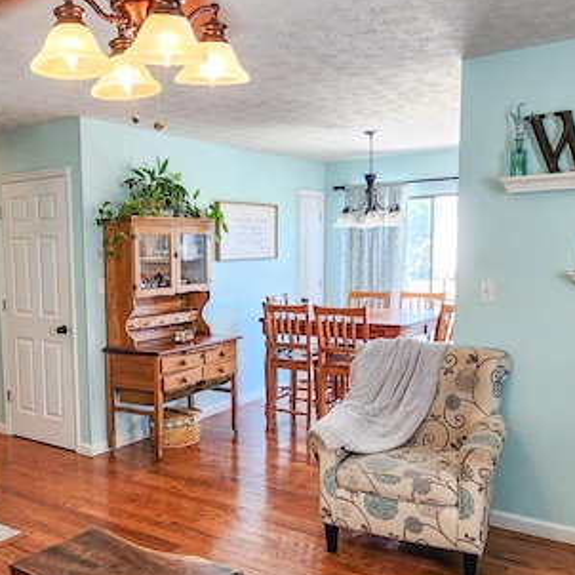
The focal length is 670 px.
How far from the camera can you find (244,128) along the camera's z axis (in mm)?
5265

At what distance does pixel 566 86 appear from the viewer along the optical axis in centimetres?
347

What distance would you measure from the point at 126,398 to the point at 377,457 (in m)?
2.24

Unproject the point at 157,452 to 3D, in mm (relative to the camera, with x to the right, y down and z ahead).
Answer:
(-923, 1161, 4514)

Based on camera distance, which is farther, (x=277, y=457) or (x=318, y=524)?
(x=277, y=457)

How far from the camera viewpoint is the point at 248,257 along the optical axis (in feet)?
21.2

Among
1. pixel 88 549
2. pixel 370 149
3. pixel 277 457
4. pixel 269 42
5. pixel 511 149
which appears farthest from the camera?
pixel 370 149

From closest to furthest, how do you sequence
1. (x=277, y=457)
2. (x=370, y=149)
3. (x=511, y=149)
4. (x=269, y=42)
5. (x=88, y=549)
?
(x=88, y=549) → (x=269, y=42) → (x=511, y=149) → (x=277, y=457) → (x=370, y=149)

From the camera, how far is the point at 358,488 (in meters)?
3.14

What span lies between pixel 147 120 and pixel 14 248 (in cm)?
141

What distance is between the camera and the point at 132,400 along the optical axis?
4.76 m

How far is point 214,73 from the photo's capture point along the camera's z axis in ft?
5.68

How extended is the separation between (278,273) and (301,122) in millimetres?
2215

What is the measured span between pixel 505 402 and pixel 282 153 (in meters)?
3.98

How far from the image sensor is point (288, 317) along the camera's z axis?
5.59 m

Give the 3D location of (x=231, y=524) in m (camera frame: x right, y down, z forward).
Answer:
(-0.31, 1.28, 3.49)

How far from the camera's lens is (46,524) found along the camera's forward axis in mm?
3373

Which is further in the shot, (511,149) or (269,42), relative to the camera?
(511,149)

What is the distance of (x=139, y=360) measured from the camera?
455 cm

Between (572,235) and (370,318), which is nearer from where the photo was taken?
(572,235)

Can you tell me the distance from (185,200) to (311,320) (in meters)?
1.35

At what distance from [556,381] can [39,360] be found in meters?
3.45

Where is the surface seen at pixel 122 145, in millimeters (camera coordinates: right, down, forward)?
(-1228, -1036, 4849)
